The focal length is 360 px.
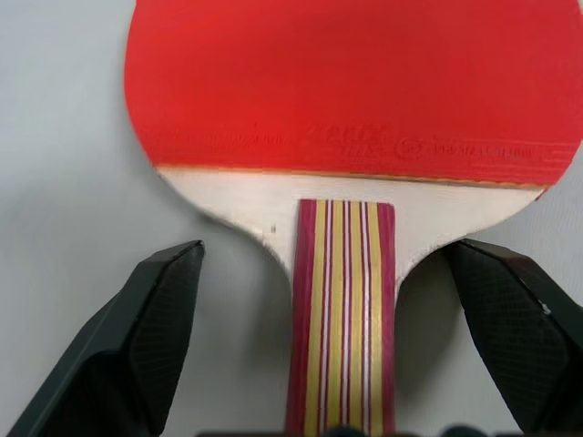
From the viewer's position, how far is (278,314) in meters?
0.102

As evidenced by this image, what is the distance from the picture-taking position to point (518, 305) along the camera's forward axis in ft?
0.230

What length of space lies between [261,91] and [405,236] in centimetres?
5.7

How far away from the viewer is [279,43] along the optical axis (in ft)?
0.342

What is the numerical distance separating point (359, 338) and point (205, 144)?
66 millimetres

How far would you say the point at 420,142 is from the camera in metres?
0.097

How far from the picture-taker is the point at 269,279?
106 mm

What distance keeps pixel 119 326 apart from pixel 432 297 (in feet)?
0.264

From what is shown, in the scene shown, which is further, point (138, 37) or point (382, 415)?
point (138, 37)

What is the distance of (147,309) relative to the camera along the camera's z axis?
6.6 centimetres

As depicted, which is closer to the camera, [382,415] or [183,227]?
[382,415]

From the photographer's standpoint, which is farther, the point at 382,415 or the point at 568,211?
the point at 568,211

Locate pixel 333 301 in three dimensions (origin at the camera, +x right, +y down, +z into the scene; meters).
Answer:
(0.010, 0.018, 0.077)

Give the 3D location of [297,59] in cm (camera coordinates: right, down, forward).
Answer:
(0.2, -4.6, 10.3)

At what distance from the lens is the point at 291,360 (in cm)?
7.6

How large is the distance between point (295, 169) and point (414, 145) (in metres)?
0.033

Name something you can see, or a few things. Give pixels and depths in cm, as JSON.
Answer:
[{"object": "paddle", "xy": [355, 101], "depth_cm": 10.1}]

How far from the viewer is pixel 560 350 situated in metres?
0.061
